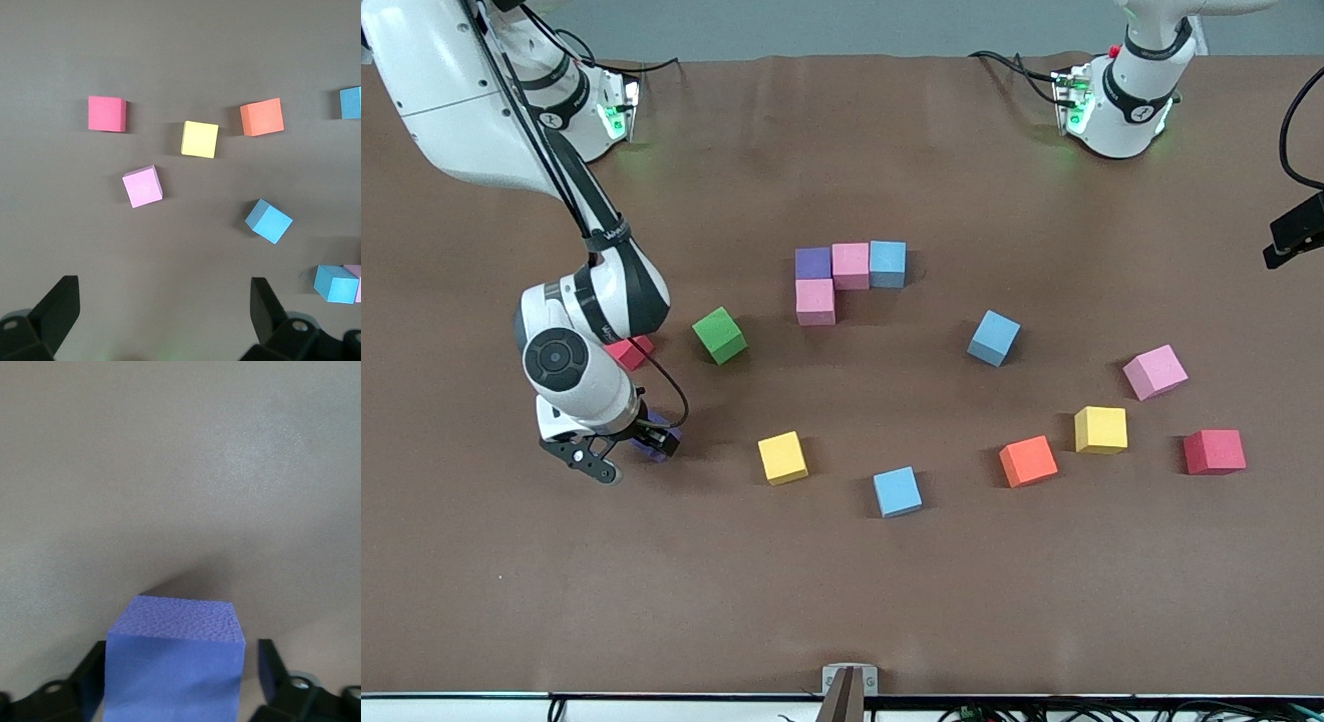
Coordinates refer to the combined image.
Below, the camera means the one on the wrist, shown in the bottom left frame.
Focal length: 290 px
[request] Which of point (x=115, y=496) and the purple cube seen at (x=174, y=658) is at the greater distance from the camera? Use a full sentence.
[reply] As for point (x=115, y=496) and the purple cube seen at (x=174, y=658), the farther away is point (x=115, y=496).
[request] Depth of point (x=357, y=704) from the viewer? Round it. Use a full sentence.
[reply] Looking through the camera, point (x=357, y=704) is about 4in away.
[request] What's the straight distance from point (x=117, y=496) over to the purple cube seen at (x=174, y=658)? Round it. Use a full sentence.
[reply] The estimated distance from the purple cube seen at (x=174, y=658) to point (x=117, y=496) is 4in.
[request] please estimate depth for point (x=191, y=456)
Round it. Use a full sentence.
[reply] The camera is separated from point (x=191, y=456) by 7in.
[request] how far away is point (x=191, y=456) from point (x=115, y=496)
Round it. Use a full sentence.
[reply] As the crow flies, point (x=115, y=496) to point (x=191, y=456) is 2in.
